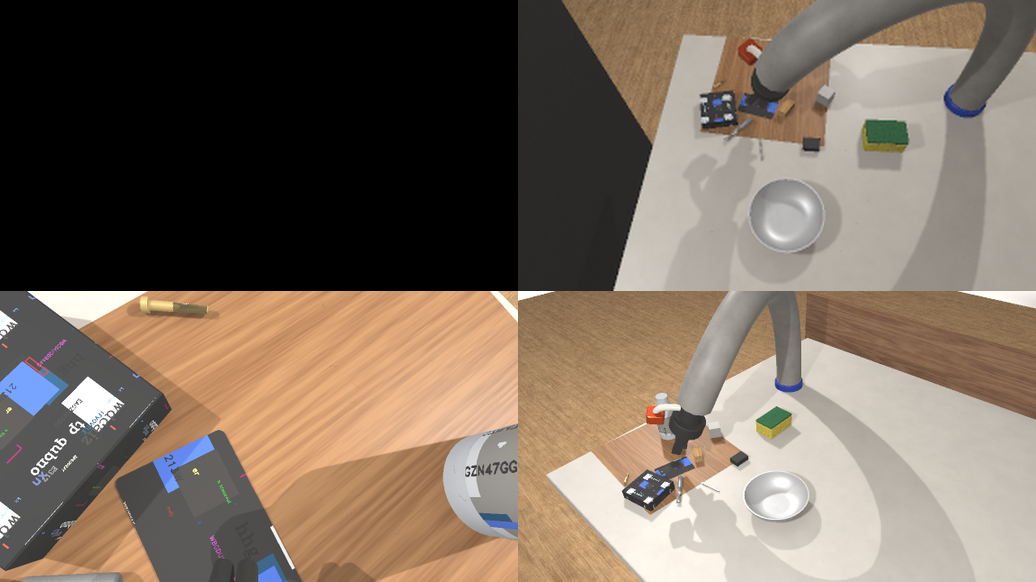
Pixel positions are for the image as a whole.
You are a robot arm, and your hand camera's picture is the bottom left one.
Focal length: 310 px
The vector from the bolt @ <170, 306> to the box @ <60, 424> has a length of 76 mm.
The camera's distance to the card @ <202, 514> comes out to 141 mm.
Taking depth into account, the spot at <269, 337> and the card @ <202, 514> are 96 mm apart.
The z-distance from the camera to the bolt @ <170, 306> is 153 mm.
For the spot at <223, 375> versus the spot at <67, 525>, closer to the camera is the spot at <67, 525>.
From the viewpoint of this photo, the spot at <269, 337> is 163 mm away.
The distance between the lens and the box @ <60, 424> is 117 mm.
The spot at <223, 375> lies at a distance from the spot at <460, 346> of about 135 mm.
